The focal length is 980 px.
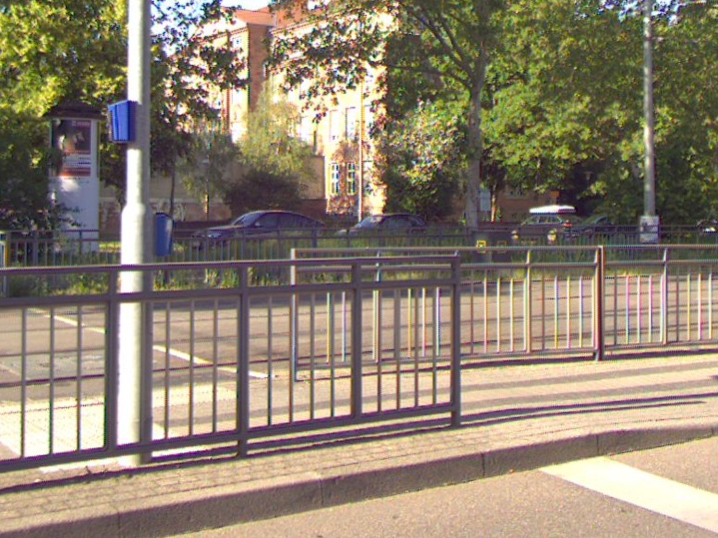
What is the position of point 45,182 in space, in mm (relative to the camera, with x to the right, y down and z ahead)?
(-7786, -2044, 23774)

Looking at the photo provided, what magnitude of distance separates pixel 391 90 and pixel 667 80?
15433mm

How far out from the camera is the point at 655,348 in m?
8.79

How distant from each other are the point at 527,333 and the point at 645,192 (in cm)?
2610

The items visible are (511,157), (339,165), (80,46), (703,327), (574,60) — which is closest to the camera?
(703,327)

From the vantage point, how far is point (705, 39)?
36.2 meters

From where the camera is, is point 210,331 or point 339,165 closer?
point 210,331

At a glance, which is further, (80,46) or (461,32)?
(80,46)

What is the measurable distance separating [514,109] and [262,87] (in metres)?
23.5

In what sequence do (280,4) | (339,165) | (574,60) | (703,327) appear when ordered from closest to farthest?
(703,327) → (280,4) → (574,60) → (339,165)

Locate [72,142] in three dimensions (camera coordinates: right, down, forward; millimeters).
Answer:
(-7641, -3222, 25452)

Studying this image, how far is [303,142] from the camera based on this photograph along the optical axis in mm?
74499

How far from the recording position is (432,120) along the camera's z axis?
55149 millimetres

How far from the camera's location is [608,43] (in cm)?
4123

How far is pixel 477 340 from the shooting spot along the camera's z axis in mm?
8941

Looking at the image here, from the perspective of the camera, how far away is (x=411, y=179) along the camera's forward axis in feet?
175

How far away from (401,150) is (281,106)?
21.7 m

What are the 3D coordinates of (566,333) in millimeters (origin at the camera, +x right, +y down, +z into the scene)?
(1955, 578, 9652)

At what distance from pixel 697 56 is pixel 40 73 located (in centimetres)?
2627

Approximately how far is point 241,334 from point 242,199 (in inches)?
1384

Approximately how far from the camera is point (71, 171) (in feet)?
83.6

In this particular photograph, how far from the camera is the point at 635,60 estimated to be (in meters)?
38.7

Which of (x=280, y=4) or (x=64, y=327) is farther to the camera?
(x=280, y=4)
